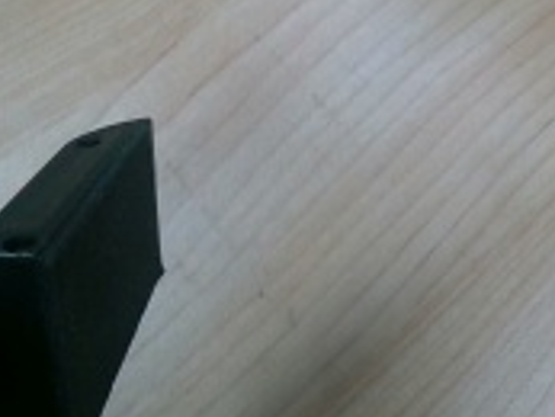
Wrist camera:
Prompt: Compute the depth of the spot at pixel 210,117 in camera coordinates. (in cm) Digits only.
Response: 16.7

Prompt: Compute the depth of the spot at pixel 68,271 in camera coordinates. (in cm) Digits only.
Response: 7.5

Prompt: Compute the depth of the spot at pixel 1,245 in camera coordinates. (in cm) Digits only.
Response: 7.2

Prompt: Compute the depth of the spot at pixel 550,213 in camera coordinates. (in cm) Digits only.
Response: 15.6

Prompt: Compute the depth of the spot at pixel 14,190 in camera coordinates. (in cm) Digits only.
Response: 16.3

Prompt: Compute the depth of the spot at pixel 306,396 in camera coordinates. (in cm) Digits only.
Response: 14.7

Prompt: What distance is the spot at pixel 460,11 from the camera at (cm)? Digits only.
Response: 17.4

